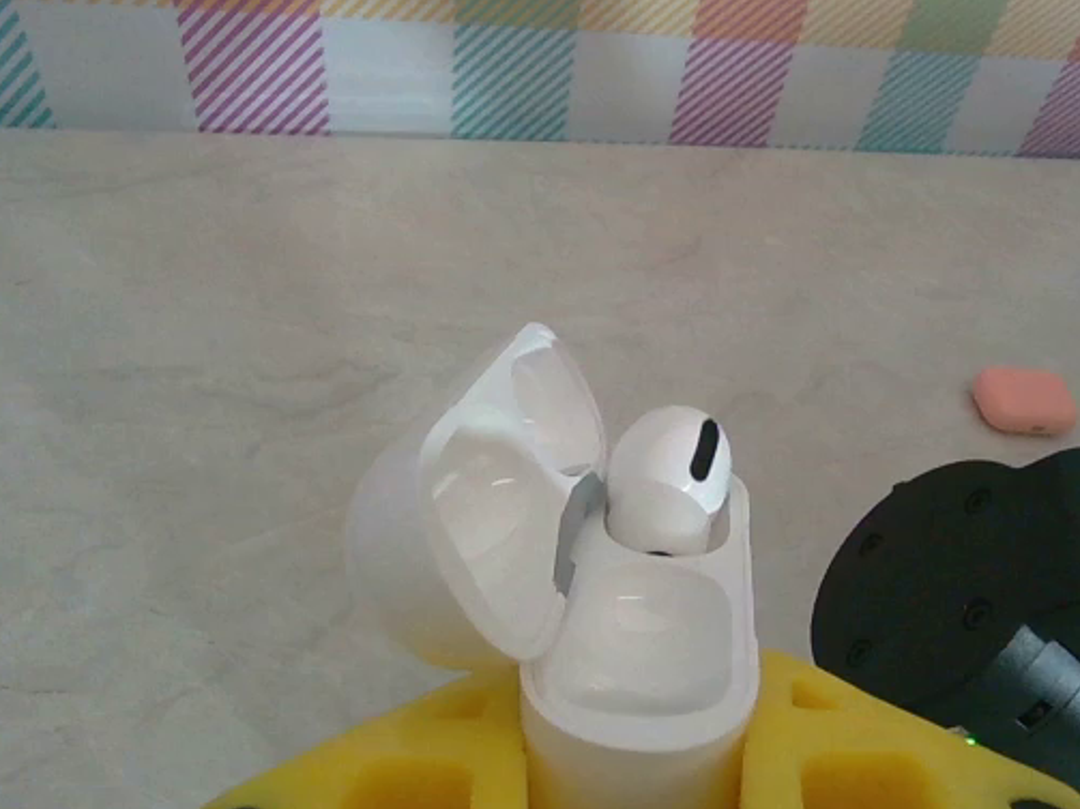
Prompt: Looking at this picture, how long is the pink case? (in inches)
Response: 2.3

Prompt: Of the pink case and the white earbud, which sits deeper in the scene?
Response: pink case

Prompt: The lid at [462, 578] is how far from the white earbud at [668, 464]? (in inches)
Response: 1.5

